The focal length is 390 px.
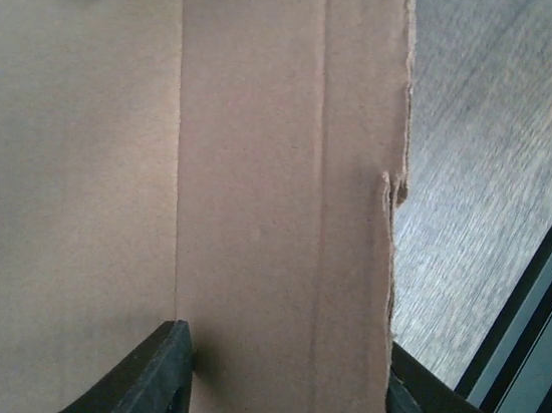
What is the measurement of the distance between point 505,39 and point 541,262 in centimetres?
12.2

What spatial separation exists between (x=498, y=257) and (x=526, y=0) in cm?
14.0

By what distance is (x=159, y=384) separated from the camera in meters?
0.071

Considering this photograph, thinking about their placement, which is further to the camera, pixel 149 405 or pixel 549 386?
pixel 549 386

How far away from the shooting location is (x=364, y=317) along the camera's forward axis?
7.5 centimetres

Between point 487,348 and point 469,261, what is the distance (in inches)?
1.90

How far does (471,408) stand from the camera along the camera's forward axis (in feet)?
0.185

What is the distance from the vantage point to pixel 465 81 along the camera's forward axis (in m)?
0.209

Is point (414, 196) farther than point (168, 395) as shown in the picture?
Yes

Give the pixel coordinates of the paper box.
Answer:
[280,208]

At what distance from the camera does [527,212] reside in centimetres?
21.5

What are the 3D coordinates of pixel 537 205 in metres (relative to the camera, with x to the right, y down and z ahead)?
(0.142, 0.000, 0.215)

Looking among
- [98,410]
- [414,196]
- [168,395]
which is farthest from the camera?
[414,196]

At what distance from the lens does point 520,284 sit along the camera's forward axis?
21.5 cm

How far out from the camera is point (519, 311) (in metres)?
0.214

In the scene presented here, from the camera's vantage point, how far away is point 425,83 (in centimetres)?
20.6

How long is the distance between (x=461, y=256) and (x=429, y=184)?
0.137 feet

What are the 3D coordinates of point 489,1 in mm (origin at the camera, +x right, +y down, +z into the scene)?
(114, -110, 210)

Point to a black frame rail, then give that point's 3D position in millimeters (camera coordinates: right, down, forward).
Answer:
(533, 327), at (139, 65, 215)
